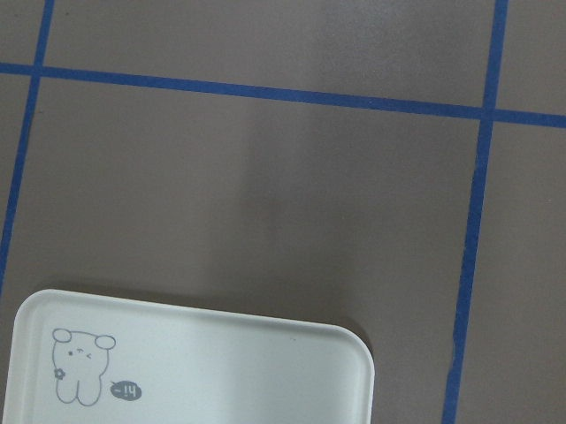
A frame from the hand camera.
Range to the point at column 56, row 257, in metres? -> 0.370
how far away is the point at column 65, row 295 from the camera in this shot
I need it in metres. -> 0.361
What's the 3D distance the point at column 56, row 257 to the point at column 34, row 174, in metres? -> 0.080
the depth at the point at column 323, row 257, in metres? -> 0.341
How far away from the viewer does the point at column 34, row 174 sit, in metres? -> 0.378
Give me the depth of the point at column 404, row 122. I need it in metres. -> 0.338
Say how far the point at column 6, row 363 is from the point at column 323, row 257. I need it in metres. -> 0.305
